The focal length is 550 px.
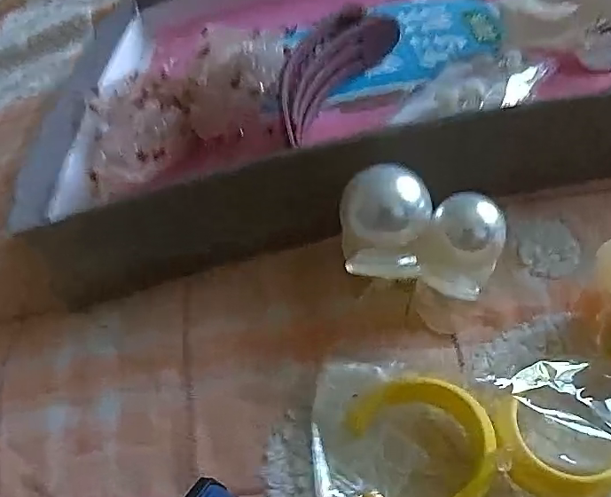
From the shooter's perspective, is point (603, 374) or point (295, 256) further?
point (295, 256)

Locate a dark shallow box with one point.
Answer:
[435,188]

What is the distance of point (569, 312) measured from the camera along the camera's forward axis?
14.0 cm

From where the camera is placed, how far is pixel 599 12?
0.635 feet

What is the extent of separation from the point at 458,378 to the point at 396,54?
6.26 inches

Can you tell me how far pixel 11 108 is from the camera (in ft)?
1.066

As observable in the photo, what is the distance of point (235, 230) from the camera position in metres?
0.165

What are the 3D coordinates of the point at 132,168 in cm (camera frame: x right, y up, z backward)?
(-6.0, 2.8, -18.0)

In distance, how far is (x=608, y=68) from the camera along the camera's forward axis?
202 mm

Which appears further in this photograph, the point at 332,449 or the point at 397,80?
the point at 397,80

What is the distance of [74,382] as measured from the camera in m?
0.162

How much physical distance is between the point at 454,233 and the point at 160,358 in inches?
3.65

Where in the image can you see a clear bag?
(453, 454)

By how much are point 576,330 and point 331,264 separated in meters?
0.075

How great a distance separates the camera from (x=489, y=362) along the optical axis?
0.136 m

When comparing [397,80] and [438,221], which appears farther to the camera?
[397,80]

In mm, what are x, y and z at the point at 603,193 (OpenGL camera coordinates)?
(97, 21, -162)

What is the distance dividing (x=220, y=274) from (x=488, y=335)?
0.085 m

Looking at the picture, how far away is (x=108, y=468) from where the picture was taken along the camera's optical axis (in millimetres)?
141
